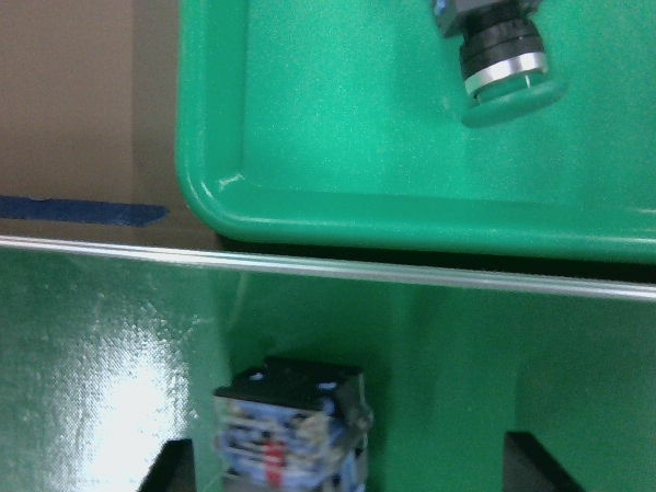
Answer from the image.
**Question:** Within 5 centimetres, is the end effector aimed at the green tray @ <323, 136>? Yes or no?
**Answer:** no

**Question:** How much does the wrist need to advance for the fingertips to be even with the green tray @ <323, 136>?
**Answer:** The axial distance from the jaws to the green tray @ <323, 136> is 6.7 centimetres.

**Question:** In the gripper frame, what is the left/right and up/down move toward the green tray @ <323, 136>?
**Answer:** The alignment correction needed for the green tray @ <323, 136> in gripper coordinates is 0.5 centimetres left and 10.4 centimetres up.

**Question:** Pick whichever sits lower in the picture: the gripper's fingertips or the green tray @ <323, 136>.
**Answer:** The gripper's fingertips are lower in the picture.

